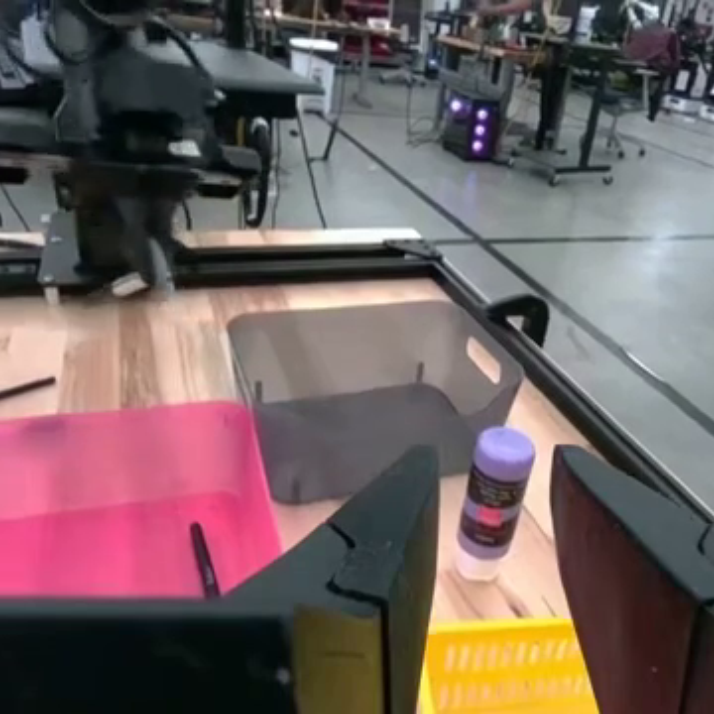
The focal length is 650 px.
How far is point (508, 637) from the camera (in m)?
0.31
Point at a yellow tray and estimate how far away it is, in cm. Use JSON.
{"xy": [504, 665], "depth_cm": 31.2}
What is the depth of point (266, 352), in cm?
51.4
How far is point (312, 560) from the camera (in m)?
0.07
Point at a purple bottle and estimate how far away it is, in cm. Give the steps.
Location: (504, 447)
Edges: (465, 498), (519, 510)
Span in the image = √((519 − 465)² + (510 − 498)²) = 55 px
True span ≈ 3.1 cm
Depth = focal length × true span ÷ span in the image = 650 × 3.1 ÷ 55 = 36.6 cm
